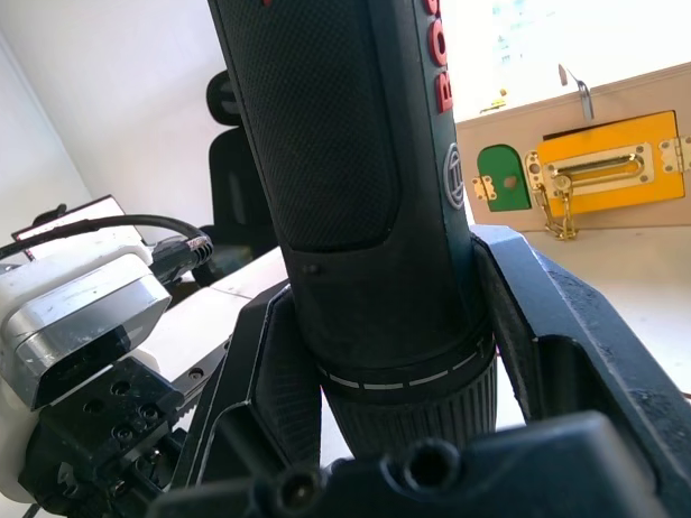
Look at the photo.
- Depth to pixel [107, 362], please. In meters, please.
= 0.146
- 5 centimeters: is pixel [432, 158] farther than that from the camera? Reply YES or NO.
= YES
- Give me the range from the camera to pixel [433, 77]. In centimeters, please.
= 6.5
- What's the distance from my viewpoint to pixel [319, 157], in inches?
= 2.5
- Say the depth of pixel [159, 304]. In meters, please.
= 0.136
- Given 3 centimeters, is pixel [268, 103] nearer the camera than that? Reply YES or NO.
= NO
